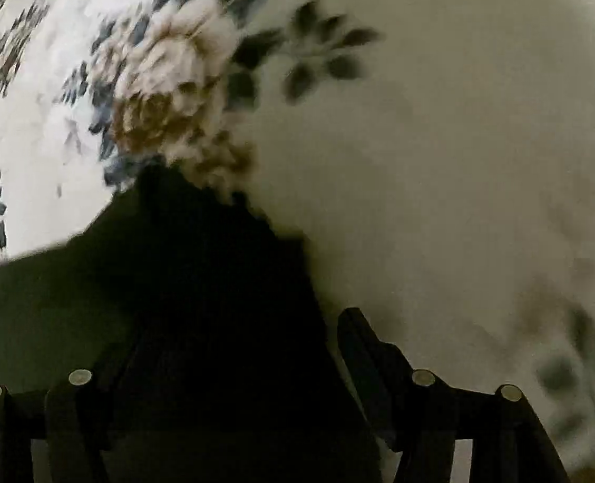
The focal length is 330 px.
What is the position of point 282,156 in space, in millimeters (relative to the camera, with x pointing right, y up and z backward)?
(-6, 37, -139)

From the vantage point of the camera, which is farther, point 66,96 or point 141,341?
point 66,96

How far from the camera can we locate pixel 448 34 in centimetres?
11.3

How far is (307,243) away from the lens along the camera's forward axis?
13.6 cm

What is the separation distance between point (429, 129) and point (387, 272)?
0.06 m

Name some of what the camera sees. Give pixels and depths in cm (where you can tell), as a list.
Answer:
- floral bedspread [437,107]: 11.7 cm
- dark garment [52,291]

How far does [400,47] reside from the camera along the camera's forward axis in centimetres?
12.1

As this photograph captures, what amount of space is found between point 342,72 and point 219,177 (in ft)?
0.25

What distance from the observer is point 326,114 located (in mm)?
132

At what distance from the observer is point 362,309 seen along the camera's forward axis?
0.424ft

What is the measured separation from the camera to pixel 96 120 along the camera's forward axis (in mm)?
192

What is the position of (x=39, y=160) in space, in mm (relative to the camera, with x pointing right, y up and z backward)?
(-235, 75, -223)

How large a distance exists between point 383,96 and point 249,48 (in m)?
0.07

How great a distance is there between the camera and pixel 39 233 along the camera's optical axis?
8.66 inches

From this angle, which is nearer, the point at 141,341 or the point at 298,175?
the point at 141,341

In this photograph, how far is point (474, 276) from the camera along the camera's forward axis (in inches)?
4.50

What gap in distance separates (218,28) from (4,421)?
0.20m

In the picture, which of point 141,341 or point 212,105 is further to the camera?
point 212,105
